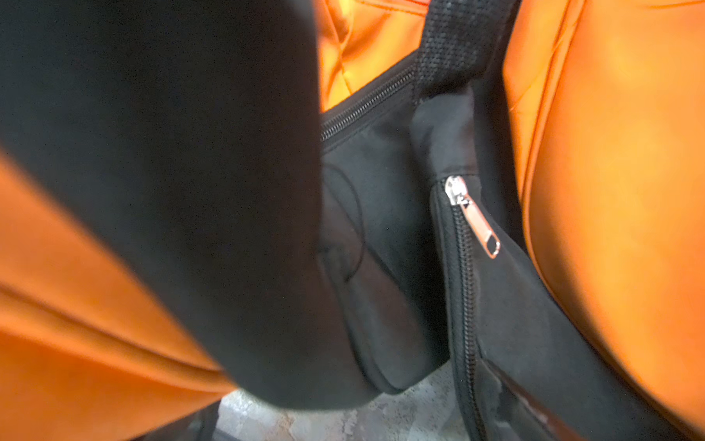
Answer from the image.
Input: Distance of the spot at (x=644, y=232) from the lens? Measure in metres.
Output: Approximately 0.112 m.
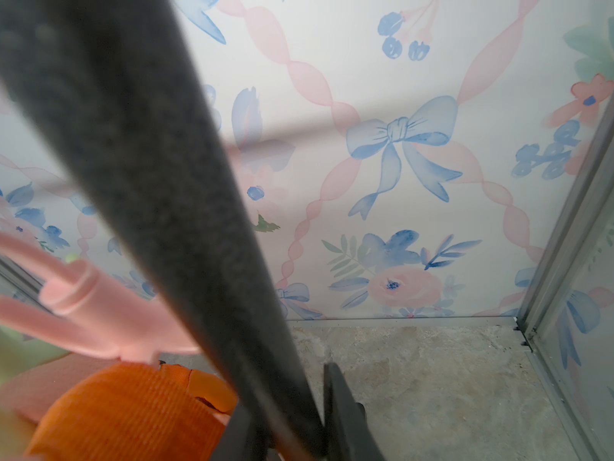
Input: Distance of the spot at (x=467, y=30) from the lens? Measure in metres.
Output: Approximately 0.290 m.
